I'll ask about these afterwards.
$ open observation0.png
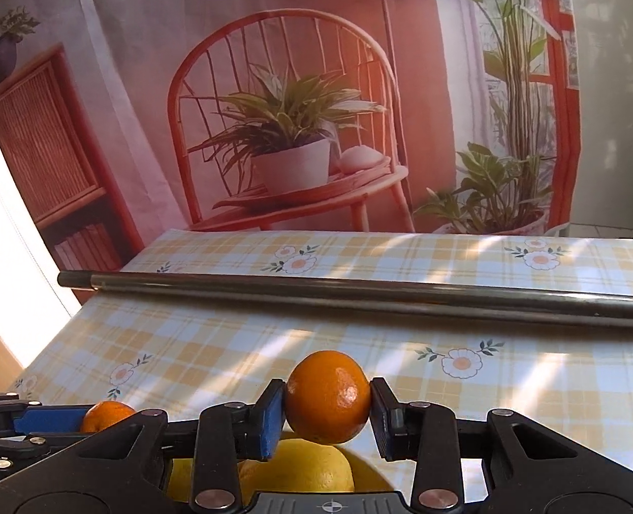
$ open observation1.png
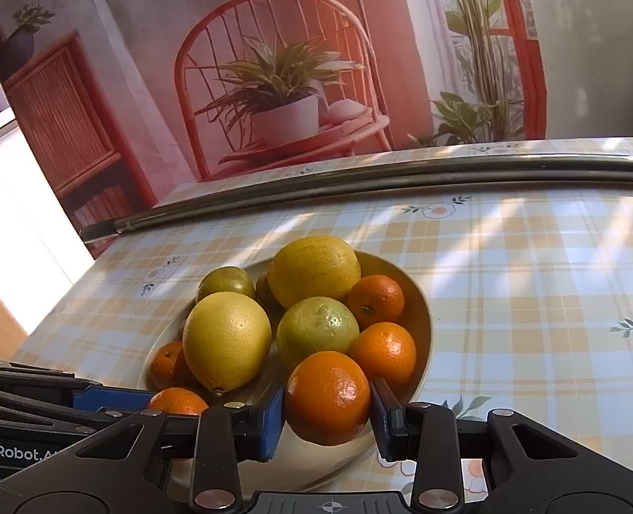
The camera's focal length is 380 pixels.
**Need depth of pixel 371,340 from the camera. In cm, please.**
18.8

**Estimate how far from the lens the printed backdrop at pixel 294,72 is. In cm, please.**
70.0

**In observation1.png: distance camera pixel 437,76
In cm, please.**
77.6

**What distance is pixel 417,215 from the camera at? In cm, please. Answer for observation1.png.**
34.7

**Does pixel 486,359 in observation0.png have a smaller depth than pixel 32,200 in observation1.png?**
yes

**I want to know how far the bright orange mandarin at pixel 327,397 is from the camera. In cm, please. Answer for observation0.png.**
11.6

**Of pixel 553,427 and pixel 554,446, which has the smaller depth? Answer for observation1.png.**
pixel 554,446

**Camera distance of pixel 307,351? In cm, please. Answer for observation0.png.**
31.1

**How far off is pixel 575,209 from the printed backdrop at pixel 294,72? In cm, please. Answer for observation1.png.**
59.7

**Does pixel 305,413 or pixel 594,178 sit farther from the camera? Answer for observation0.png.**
pixel 594,178

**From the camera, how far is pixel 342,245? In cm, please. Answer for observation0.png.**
45.4

